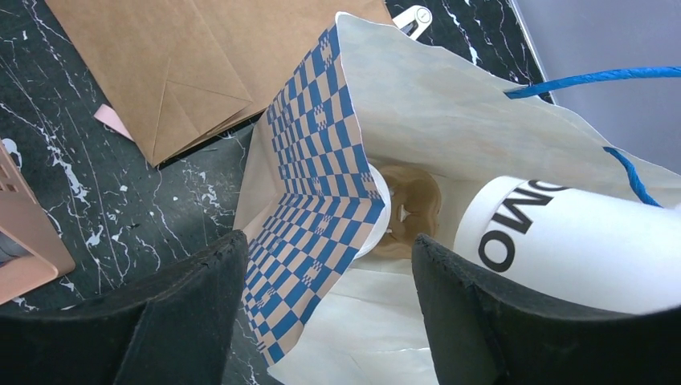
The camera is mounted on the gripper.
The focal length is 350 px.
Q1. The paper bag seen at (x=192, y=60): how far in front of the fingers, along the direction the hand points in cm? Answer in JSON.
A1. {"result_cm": 21.2}

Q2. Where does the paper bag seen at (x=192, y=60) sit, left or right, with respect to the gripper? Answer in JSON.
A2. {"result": "left"}

